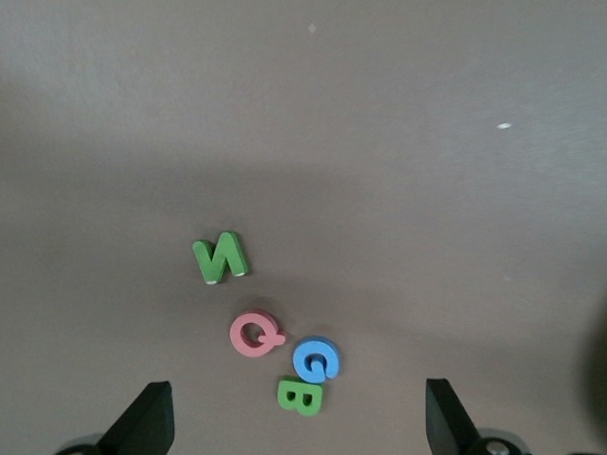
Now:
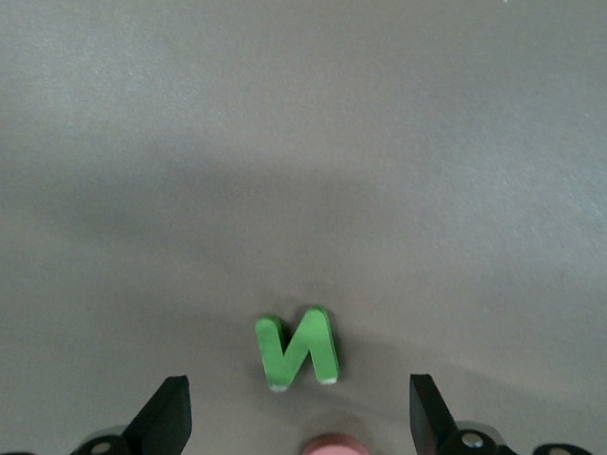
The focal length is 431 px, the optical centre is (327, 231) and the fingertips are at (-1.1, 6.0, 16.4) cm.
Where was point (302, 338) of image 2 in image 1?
[220, 250]
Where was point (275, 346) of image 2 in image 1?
[206, 257]
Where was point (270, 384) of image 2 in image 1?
[206, 280]
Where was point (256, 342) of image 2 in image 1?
[194, 256]
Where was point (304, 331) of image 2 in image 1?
[221, 245]
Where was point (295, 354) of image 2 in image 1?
[218, 260]
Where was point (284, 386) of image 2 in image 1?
[215, 281]
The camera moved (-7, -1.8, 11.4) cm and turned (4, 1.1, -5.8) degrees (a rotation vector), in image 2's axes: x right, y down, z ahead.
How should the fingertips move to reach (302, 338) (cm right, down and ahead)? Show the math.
In image 1: (220, 250)
Lens distortion: small
With the camera's turn undone = (220, 250) rotated by (-4, -1.1, 5.8) degrees = (208, 269)
Parallax in x = 208 - 302 = -94 px
Pixels from centre = 208 - 327 = -119 px
Depth = (focal length * move right - pixels from centre * move ahead) / parallax = (431 * (-7) - (-119) * 11.4) / (-94) = (-3017 - (-1356.6)) / (-94) = -1660.4 / (-94) = 17.7 cm
Right of the camera = (x - centre x) * depth / focal length = (302 - 327) * 17.7 / 431 = -1.0 cm
Down from the camera = (y - centre y) * depth / focal length = (338 - 231) * 17.7 / 431 = 4.4 cm
From the fingertips = (right, down, depth) - fingertips = (-1.0, 4.4, 17.7) - (-1.1, 6.0, 16.4) = (0.1, -1.6, 1.3) cm
Between the fingers? maybe
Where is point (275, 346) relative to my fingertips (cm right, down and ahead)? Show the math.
In image 1: (206, 257)
Lens distortion: small
With the camera's turn undone = (206, 257) rotated by (-4, -1.1, 5.8) degrees = (193, 275)
Parallax in x = 193 - 275 = -82 px
Pixels from centre = 193 - 327 = -134 px
Depth = (focal length * move right - pixels from centre * move ahead) / parallax = (431 * (-7) - (-134) * 11.4) / (-82) = (-3017 - (-1527.6)) / (-82) = -1489.4 / (-82) = 18.2 cm
Right of the camera = (x - centre x) * depth / focal length = (275 - 327) * 18.2 / 431 = -2.2 cm
Down from the camera = (y - centre y) * depth / focal length = (346 - 231) * 18.2 / 431 = 4.9 cm
From the fingertips = (right, down, depth) - fingertips = (-2.2, 4.9, 18.2) - (-1.1, 6.0, 16.4) = (-1.1, -1.1, 1.8) cm
Between the fingers? no
